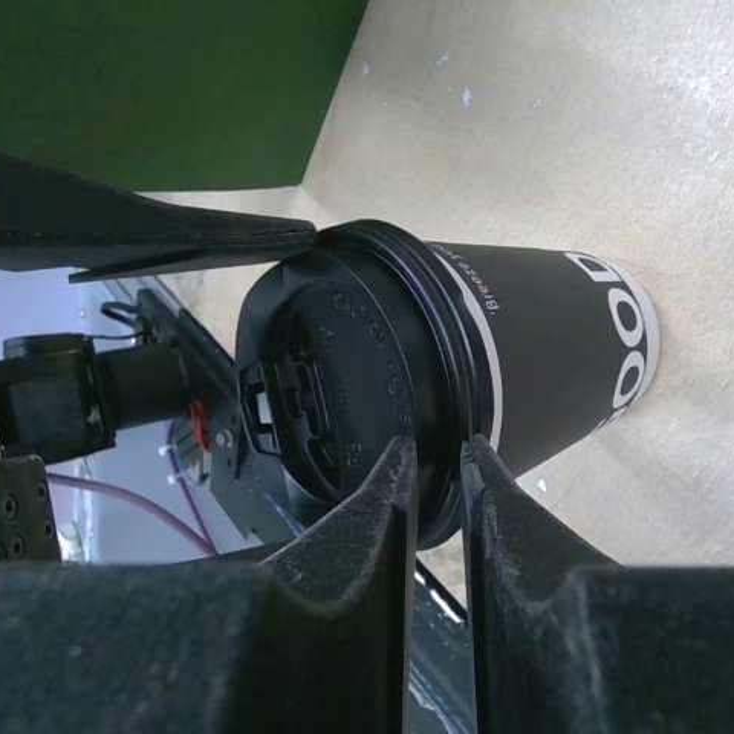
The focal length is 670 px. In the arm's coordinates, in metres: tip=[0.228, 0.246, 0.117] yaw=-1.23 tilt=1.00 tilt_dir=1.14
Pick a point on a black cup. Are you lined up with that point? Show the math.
Black cup: pixel (438, 343)
Going straight down, the gripper lands at: (539, 413)
Error right in the picture ≈ -0.006 m
Error up in the picture ≈ 0.021 m
Picture right, in the arm's axes = (cos(yaw), sin(yaw)) = (cos(-1.23), sin(-1.23)) = (0.334, -0.942)
Picture up, in the arm's axes = (-sin(yaw), cos(yaw)) = (0.942, 0.334)
Move = error right × picture right + error up × picture up = -0.006 × (0.334, -0.942) + 0.021 × (0.942, 0.334) = (0.018, 0.013) m
New position = tip + move = (0.228, 0.246) + (0.018, 0.013) = (0.246, 0.259) m
Distance to move = √(0.018² + 0.013²) = 0.022 m
Lined up (within 0.02 m)? 0.022 ≥ 0.02, so no
